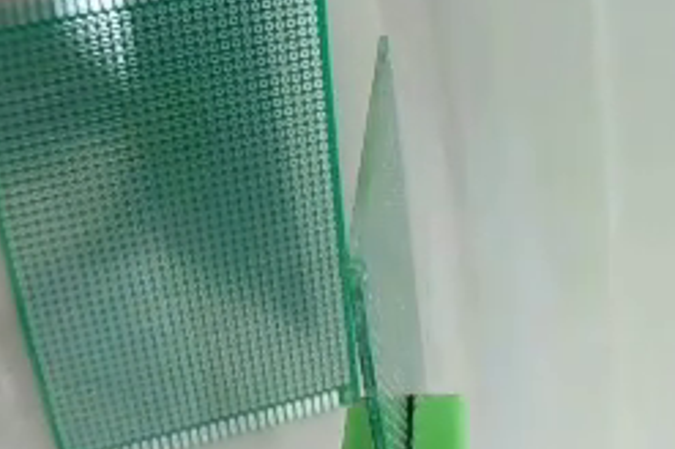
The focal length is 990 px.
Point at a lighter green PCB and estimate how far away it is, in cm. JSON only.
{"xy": [154, 110], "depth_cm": 21.7}
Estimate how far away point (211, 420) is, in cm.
25.1
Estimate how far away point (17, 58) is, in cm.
20.1
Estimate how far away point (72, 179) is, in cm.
21.5
